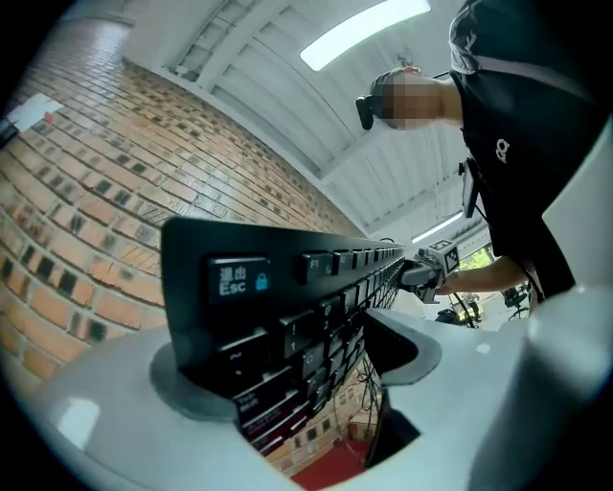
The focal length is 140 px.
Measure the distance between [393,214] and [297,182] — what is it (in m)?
2.188

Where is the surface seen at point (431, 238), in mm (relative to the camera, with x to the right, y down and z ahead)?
(3342, -133, 3154)

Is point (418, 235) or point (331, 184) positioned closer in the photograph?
point (331, 184)

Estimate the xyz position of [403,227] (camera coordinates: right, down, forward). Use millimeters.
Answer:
(2174, -346, 2862)

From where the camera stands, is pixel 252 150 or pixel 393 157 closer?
pixel 252 150

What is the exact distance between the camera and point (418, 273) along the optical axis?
0.922 ft

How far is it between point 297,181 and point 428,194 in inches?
97.84

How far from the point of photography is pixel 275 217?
0.682 meters

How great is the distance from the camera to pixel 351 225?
5.712 feet

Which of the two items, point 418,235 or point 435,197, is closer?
point 435,197

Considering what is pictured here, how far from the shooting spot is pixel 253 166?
0.733 m

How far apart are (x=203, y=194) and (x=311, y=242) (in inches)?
20.66

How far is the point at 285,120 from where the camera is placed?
3.939 feet

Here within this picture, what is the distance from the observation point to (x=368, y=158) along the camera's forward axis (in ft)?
5.298

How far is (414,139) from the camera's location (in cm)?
137.7

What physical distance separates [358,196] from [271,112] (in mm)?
1619

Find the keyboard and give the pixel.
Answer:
(240, 279)

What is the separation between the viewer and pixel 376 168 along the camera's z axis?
5.691ft
